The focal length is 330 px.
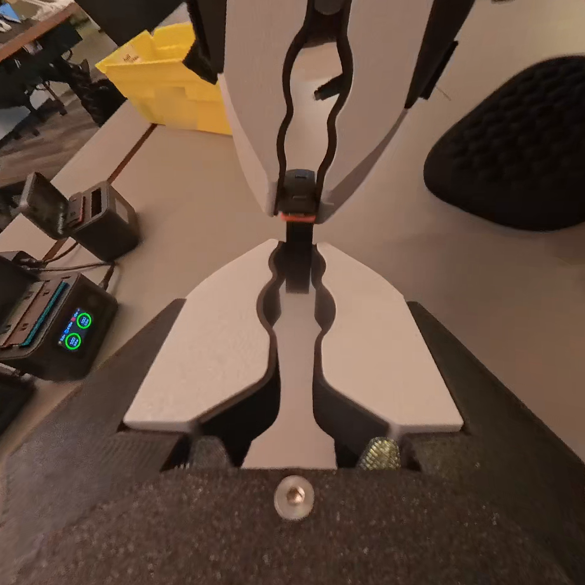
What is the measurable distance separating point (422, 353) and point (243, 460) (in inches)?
6.05

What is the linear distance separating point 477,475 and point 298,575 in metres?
0.034

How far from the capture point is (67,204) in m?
0.364

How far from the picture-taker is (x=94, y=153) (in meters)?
0.569

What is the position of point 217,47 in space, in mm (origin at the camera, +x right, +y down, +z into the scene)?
(-25, -83, 106)

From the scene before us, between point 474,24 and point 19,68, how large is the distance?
1.963 meters

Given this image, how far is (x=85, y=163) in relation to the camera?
21.82 inches

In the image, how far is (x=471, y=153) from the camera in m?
0.240

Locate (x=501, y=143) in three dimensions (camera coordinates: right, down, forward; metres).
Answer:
(0.155, -0.112, 0.235)

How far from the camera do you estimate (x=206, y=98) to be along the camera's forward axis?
383 millimetres

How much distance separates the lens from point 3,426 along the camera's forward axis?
0.272 meters

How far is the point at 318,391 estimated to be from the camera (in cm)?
7.5

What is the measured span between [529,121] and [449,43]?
187mm

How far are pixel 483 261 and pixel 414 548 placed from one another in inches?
8.05

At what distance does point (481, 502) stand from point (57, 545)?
0.059 m

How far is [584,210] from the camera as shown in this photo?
195mm

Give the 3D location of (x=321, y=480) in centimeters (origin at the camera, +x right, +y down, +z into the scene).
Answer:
(0.5, 2.9, 5.3)

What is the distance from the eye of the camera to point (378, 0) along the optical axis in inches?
3.91
